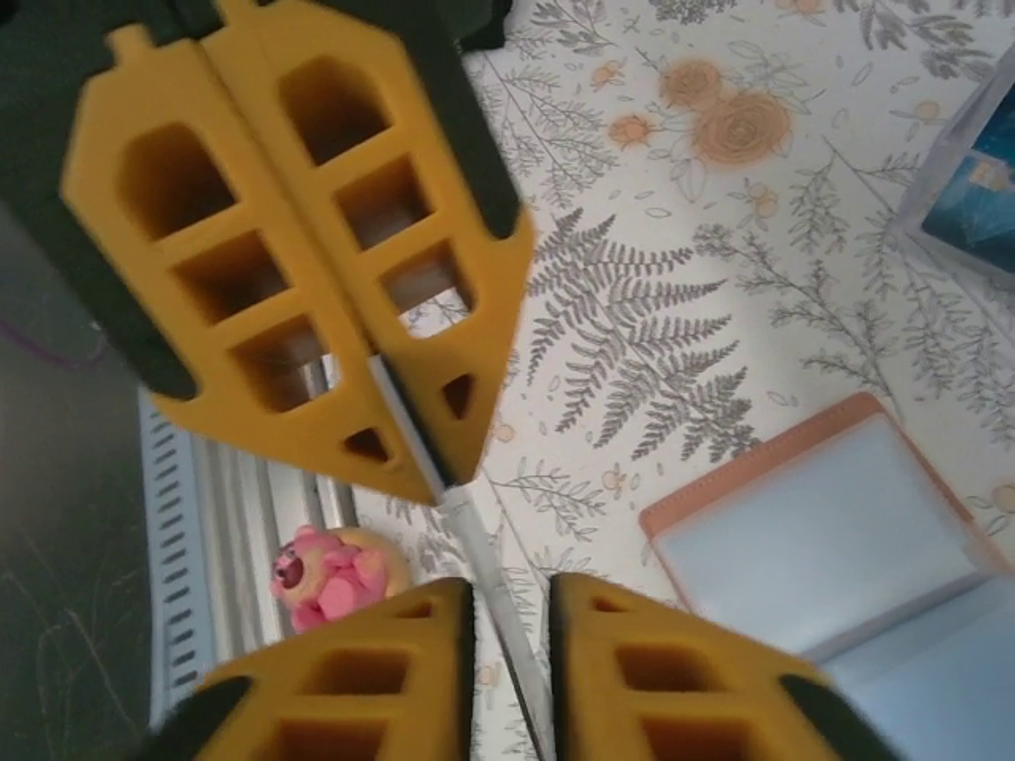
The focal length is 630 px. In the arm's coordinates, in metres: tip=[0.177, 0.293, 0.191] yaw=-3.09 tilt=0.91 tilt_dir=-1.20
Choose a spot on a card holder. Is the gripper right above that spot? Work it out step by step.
Card holder: at (830, 535)
Where the gripper would land: (681, 623)
Offset right in the picture: about 0.058 m
Offset up in the picture: about 0.029 m
Picture right, in the arm's axes = (cos(yaw), sin(yaw)) = (cos(-3.09), sin(-3.09)) = (-0.999, -0.052)
Picture up, in the arm's axes = (-sin(yaw), cos(yaw)) = (0.052, -0.999)
Move = offset right * picture right + offset up * picture up = 0.058 * (-0.999, -0.052) + 0.029 * (0.052, -0.999) = (-0.056, -0.032) m
New position = tip + move = (0.177, 0.293) + (-0.056, -0.032) = (0.121, 0.261) m
Length of the move = sqrt((-0.056)^2 + (-0.032)^2) = 0.064 m
Lined up (within 0.02 m)? 0.064 >= 0.02, so no
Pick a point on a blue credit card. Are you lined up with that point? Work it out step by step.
Blue credit card: at (971, 217)
Where the gripper would land: (681, 623)
Offset right in the picture: about 0.126 m
Offset up in the picture: about 0.140 m
Picture right, in the arm's axes = (cos(yaw), sin(yaw)) = (cos(-3.09), sin(-3.09)) = (-0.999, -0.052)
Picture up, in the arm's axes = (-sin(yaw), cos(yaw)) = (0.052, -0.999)
Move = offset right * picture right + offset up * picture up = 0.126 * (-0.999, -0.052) + 0.140 * (0.052, -0.999) = (-0.119, -0.146) m
New position = tip + move = (0.177, 0.293) + (-0.119, -0.146) = (0.058, 0.147) m
Length of the move = sqrt((-0.119)^2 + (-0.146)^2) = 0.188 m
Lined up (within 0.02 m)? 0.188 >= 0.02, so no
